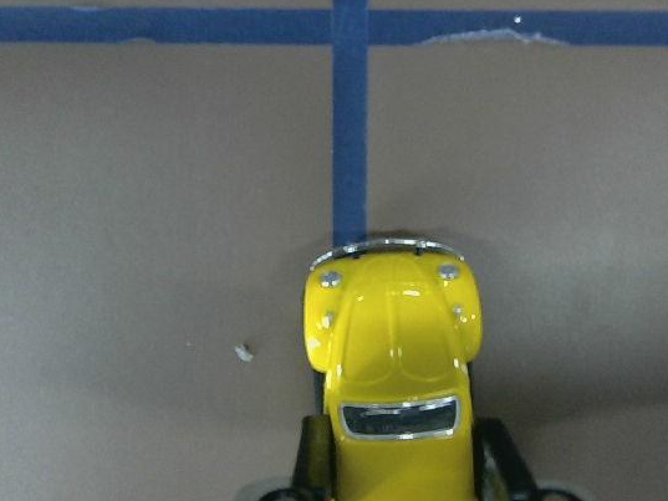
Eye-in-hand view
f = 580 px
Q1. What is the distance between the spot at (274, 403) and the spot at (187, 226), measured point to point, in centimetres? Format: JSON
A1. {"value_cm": 6.0}

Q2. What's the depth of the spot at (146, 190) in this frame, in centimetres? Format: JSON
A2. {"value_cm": 17.1}

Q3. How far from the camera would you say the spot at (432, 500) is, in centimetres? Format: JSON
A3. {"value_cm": 11.3}

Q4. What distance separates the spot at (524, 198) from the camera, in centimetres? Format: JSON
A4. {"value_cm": 16.8}

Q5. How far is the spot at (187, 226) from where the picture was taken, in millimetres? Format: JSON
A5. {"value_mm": 172}

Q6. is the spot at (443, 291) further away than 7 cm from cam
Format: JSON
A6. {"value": true}

